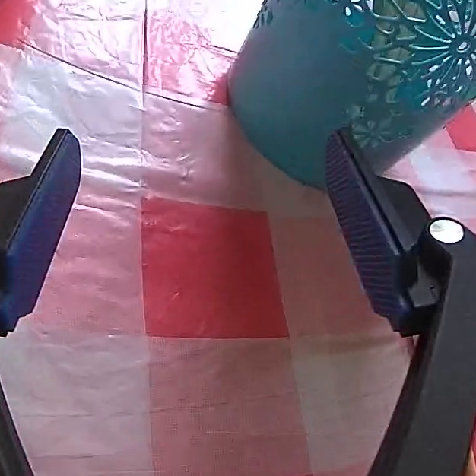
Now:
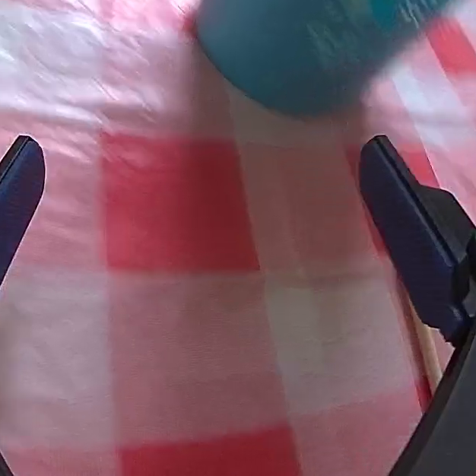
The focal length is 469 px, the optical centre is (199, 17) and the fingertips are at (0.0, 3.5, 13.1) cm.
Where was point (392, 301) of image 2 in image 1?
[404, 364]
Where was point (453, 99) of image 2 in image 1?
[463, 175]
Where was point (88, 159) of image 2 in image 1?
[126, 223]
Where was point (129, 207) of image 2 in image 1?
[166, 272]
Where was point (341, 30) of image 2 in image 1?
[375, 109]
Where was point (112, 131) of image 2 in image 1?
[150, 197]
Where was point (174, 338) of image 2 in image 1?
[208, 399]
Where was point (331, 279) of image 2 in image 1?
[351, 344]
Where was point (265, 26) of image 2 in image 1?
[304, 103]
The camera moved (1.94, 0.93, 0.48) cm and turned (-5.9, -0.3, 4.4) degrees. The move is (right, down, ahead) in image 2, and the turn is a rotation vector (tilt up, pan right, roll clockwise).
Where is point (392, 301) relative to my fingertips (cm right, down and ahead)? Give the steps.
In image 1: (404, 364)
Lens distortion: too large to triangulate
Depth ~ 14.8 cm
Right of the camera ~ 7.6 cm
Down from the camera ~ 11.1 cm
Offset = (right, down, depth) - fingertips = (7.6, 11.1, 14.8) - (0.0, 3.5, 13.1) = (7.6, 7.6, 1.7) cm
Would the fingertips close on that exact spot? no
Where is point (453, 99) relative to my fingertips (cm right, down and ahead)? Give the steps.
In image 1: (463, 175)
Lens distortion: too large to triangulate
Depth ~ 25.7 cm
Right of the camera ~ 15.8 cm
Down from the camera ~ 5.1 cm
Offset = (right, down, depth) - fingertips = (15.8, 5.1, 25.7) - (0.0, 3.5, 13.1) = (15.8, 1.6, 12.6) cm
Would the fingertips close on that exact spot? no
